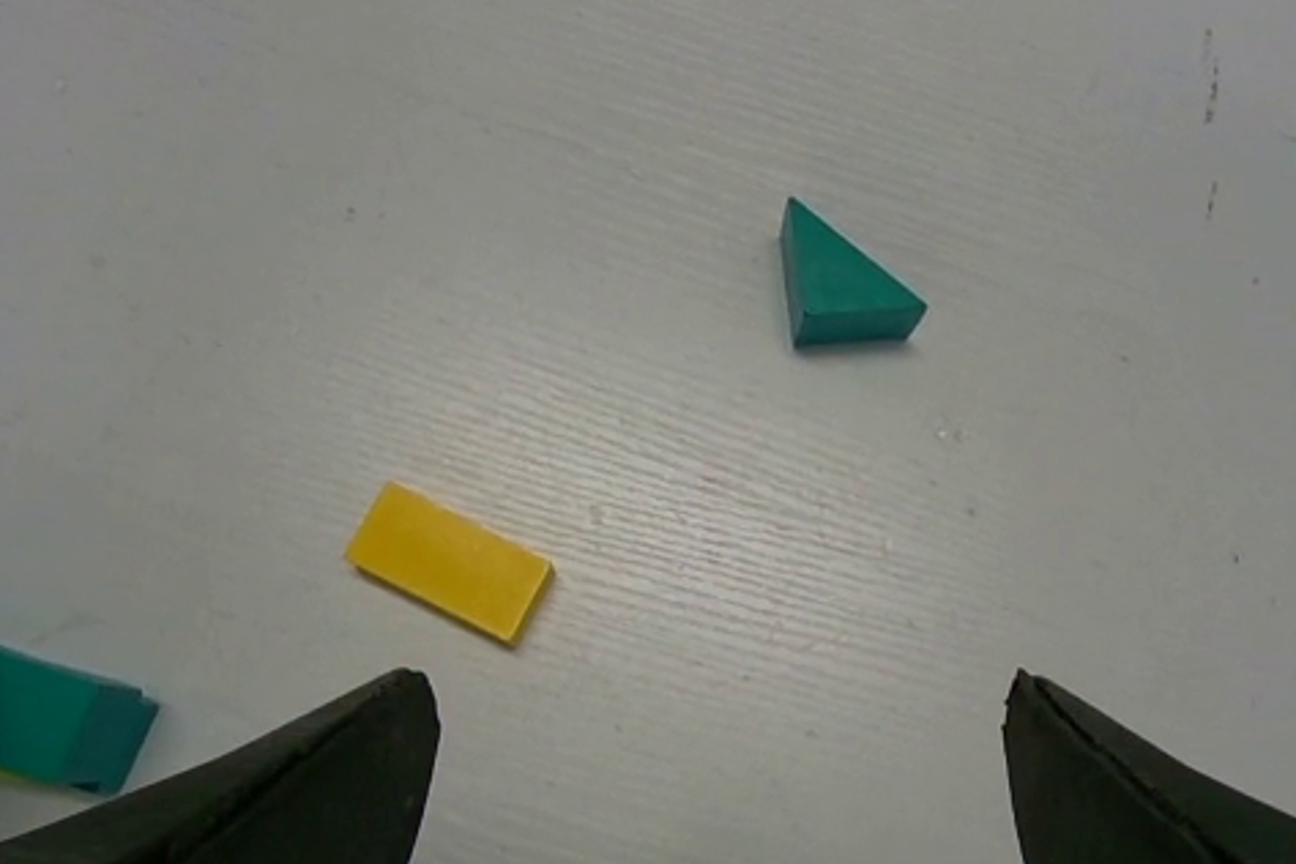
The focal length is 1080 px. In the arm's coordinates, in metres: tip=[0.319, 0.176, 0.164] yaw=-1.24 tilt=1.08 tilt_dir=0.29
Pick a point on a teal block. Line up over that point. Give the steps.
Teal block: at (17, 714)
Where the gripper would land: (694, 742)
Error right in the picture ≈ -0.158 m
Error up in the picture ≈ 0.002 m
Picture right, in the arm's axes = (cos(yaw), sin(yaw)) = (cos(-1.24), sin(-1.24)) = (0.325, -0.946)
Picture up, in the arm's axes = (-sin(yaw), cos(yaw)) = (0.946, 0.325)
Move = error right × picture right + error up × picture up = -0.158 × (0.325, -0.946) + 0.002 × (0.946, 0.325) = (-0.049, 0.150) m
New position = tip + move = (0.319, 0.176) + (-0.049, 0.150) = (0.270, 0.326) m
Distance to move = √((-0.049)² + 0.150²) = 0.158 m
Lined up to begin with (within 0.02 m)? 0.158 ≥ 0.02, so no
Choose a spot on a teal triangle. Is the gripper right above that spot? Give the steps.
Teal triangle: at (846, 299)
Where the gripper would land: (694, 742)
Error right in the picture ≈ 0.038 m
Error up in the picture ≈ 0.119 m
Picture right, in the arm's axes = (cos(yaw), sin(yaw)) = (cos(-1.24), sin(-1.24)) = (0.325, -0.946)
Picture up, in the arm's axes = (-sin(yaw), cos(yaw)) = (0.946, 0.325)
Move = error right × picture right + error up × picture up = 0.038 × (0.325, -0.946) + 0.119 × (0.946, 0.325) = (0.125, 0.003) m
New position = tip + move = (0.319, 0.176) + (0.125, 0.003) = (0.444, 0.179) m
Distance to move = √(0.125² + 0.003²) = 0.125 m
Lined up (within 0.02 m)? 0.125 ≥ 0.02, so no
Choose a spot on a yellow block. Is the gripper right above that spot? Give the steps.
Yellow block: at (414, 545)
Where the gripper would land: (694, 742)
Error right in the picture ≈ -0.076 m
Error up in the picture ≈ 0.049 m
Picture right, in the arm's axes = (cos(yaw), sin(yaw)) = (cos(-1.24), sin(-1.24)) = (0.325, -0.946)
Picture up, in the arm's axes = (-sin(yaw), cos(yaw)) = (0.946, 0.325)
Move = error right × picture right + error up × picture up = -0.076 × (0.325, -0.946) + 0.049 × (0.946, 0.325) = (0.022, 0.088) m
New position = tip + move = (0.319, 0.176) + (0.022, 0.088) = (0.341, 0.264) m
Distance to move = √(0.022² + 0.088²) = 0.091 m
Lined up (within 0.02 m)? 0.091 ≥ 0.02, so no
